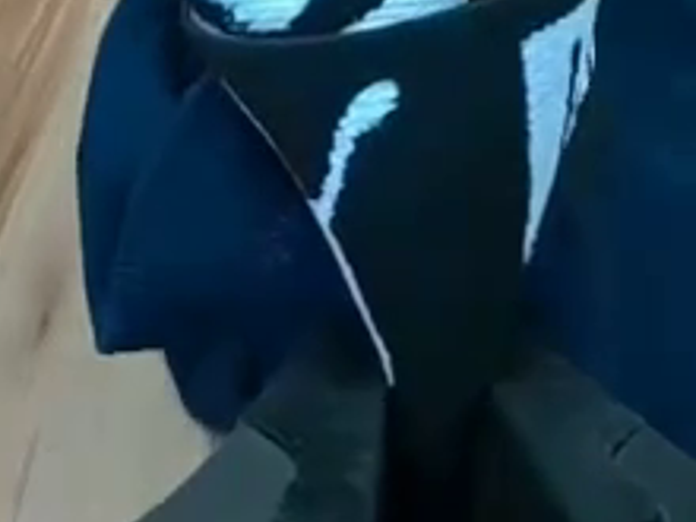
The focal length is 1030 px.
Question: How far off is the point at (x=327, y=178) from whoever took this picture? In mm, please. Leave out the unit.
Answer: 85

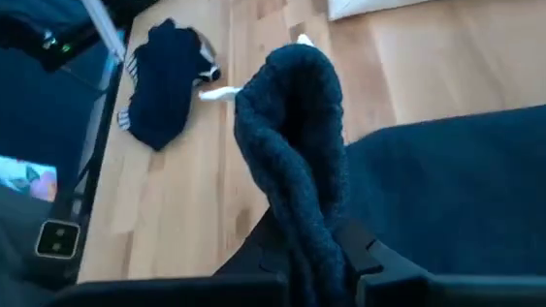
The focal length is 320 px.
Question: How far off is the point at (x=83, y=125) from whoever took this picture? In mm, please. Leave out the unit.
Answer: 2353

